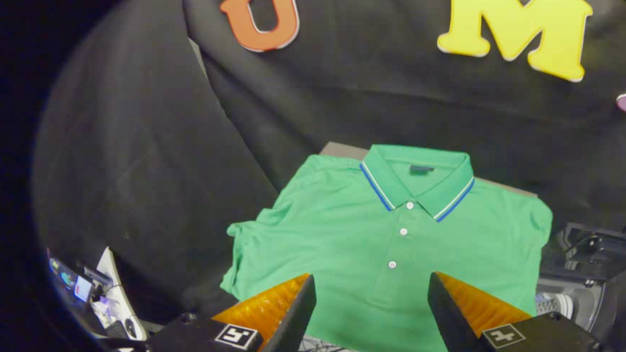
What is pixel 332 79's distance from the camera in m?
0.636

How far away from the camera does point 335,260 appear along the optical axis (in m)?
0.246

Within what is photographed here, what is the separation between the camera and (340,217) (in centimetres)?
28.5

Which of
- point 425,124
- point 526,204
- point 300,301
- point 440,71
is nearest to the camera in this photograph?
point 300,301

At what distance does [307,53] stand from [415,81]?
321mm

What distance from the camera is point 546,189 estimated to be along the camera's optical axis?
1.747ft

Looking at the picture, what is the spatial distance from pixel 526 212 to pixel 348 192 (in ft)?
0.831

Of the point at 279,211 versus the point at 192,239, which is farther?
the point at 192,239

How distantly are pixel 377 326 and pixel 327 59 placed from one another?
2.250 ft

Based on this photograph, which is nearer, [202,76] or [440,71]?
[440,71]

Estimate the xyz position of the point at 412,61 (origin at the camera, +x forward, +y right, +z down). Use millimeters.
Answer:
(469, 223, -334)

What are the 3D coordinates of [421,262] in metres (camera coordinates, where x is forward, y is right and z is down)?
(0.214, 0.114, 0.110)

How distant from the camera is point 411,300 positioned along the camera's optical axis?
0.619 feet

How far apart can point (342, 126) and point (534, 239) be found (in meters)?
0.699

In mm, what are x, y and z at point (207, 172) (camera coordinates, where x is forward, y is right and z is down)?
(902, -456, -22)

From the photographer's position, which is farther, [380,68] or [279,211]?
[380,68]

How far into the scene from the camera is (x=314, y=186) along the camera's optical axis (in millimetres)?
330

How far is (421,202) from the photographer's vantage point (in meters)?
0.262

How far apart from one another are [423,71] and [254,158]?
32.23 inches

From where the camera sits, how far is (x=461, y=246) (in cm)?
21.1

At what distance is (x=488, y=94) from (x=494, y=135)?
16.6 cm

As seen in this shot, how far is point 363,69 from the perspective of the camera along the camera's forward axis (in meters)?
0.559

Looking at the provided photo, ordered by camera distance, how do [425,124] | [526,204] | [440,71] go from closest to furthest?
1. [526,204]
2. [440,71]
3. [425,124]
